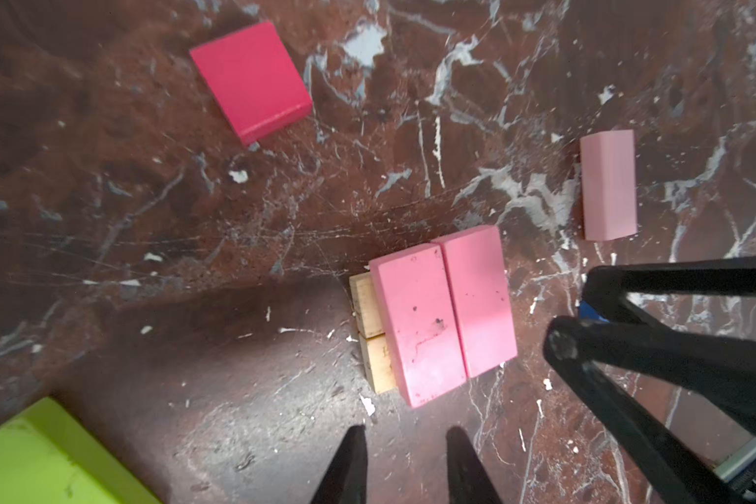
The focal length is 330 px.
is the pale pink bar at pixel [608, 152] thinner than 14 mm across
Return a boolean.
false
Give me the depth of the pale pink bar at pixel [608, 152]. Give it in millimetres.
195 mm
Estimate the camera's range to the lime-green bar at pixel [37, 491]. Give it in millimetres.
105 mm
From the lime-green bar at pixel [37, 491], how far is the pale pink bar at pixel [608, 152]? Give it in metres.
0.282 m
